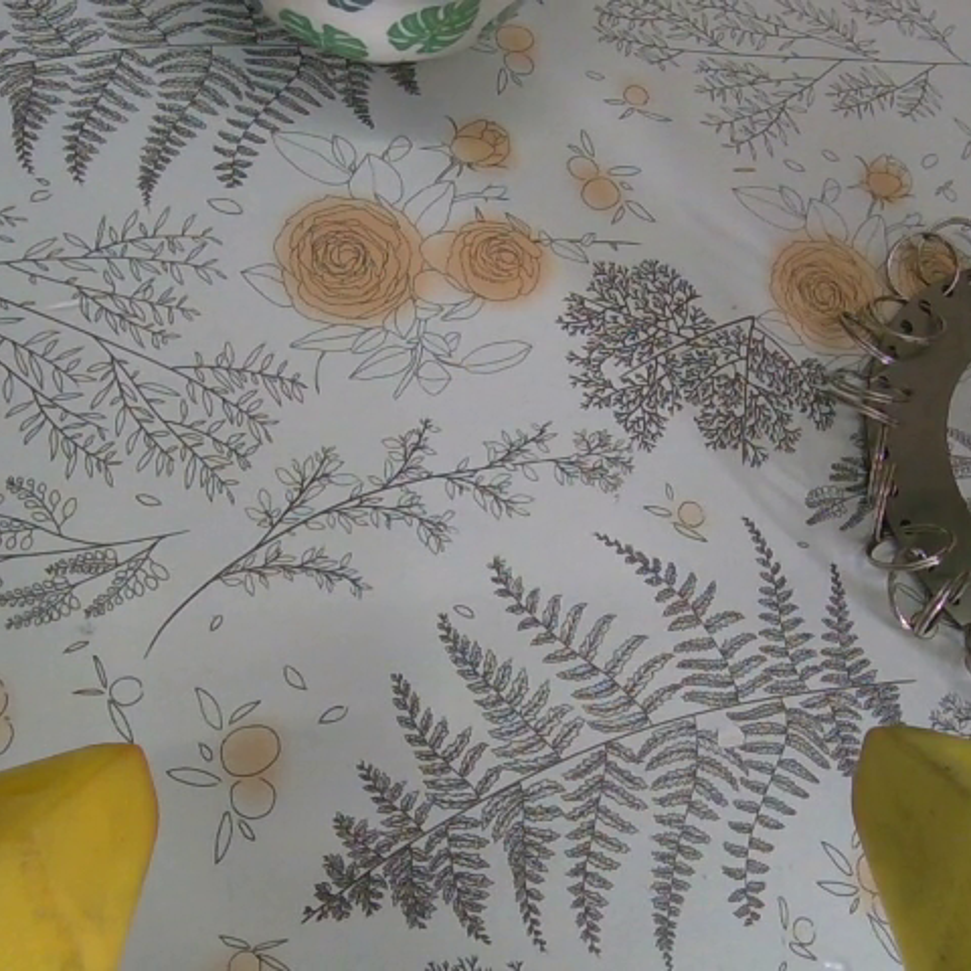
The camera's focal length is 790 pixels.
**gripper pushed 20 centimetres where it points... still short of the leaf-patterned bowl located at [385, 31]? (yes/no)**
No.

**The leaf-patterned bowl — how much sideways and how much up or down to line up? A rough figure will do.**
Left 3 centimetres, then up 9 centimetres.

